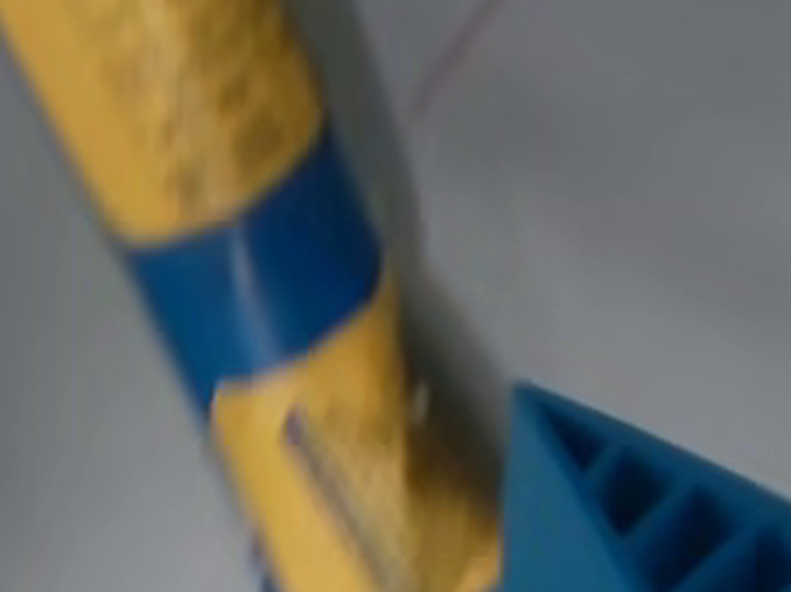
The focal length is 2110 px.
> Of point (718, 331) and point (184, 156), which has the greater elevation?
Point (184, 156).
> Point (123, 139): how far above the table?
3.1 cm.
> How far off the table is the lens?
28.2 cm.
